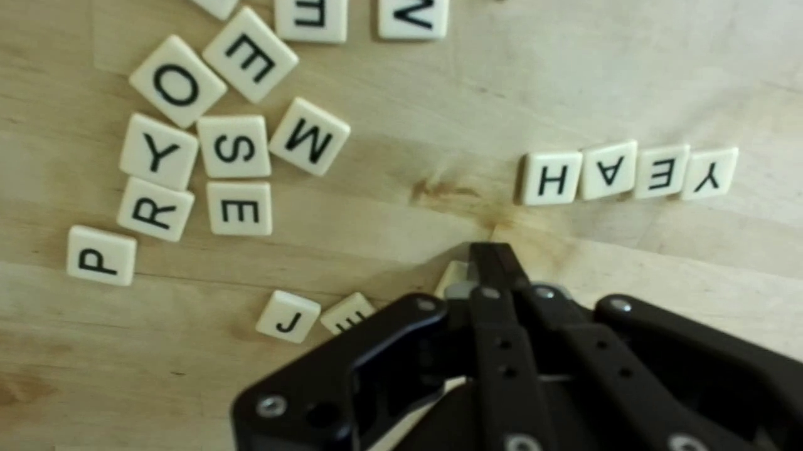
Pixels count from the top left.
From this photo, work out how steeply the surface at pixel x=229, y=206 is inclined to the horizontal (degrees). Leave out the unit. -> 1
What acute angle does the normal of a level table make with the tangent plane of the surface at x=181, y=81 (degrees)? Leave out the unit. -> 89
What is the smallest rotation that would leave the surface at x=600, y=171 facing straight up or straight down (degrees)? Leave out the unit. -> 2
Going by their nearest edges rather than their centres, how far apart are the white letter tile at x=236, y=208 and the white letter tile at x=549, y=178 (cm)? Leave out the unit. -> 8
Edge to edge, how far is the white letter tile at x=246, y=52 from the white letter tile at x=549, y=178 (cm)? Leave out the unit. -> 8
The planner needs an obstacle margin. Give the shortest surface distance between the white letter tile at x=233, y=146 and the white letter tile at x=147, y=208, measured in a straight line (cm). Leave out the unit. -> 1
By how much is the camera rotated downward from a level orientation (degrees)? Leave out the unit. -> 59
